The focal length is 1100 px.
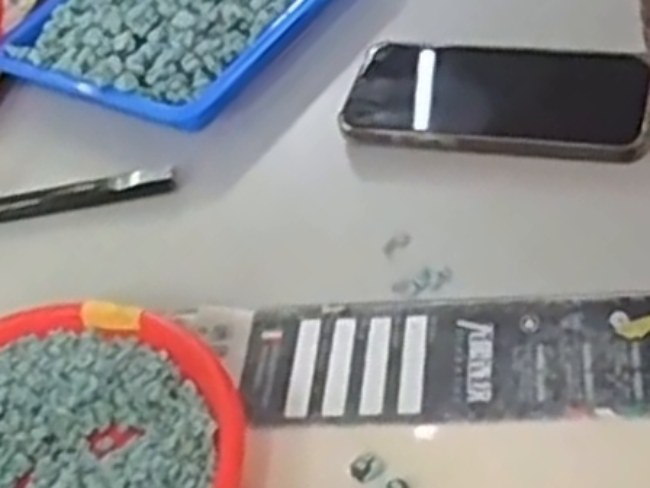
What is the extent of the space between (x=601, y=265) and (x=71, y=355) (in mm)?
247

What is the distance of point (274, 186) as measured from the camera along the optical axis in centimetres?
59.8

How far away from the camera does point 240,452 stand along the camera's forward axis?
0.455m

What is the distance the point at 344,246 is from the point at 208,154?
0.109m

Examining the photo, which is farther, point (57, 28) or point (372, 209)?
point (57, 28)

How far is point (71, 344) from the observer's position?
1.672ft

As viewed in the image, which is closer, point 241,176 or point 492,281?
point 492,281

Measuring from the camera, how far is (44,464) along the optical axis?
0.482m

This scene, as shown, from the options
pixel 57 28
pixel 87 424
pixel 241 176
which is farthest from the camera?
pixel 57 28

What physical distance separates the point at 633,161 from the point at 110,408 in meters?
0.281

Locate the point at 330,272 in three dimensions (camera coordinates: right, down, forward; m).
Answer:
(0.003, 0.014, 0.547)

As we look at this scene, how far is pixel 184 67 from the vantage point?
64.2 cm

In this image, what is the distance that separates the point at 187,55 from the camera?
64.5 cm

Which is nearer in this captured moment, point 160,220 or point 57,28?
point 160,220

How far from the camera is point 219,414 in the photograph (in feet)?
1.530

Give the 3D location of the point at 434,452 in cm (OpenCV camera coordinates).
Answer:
(4.5, 8.6, 45.3)

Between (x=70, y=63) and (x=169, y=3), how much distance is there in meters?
0.068

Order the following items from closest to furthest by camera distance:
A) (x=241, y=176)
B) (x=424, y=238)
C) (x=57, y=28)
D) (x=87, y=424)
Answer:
(x=87, y=424), (x=424, y=238), (x=241, y=176), (x=57, y=28)

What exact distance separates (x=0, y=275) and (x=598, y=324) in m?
0.304

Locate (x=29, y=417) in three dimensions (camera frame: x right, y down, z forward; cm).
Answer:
(-12.8, 7.6, 49.3)

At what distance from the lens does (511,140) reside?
22.44 inches

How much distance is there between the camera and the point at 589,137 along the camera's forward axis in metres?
0.560

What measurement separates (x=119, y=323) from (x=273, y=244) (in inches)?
3.82
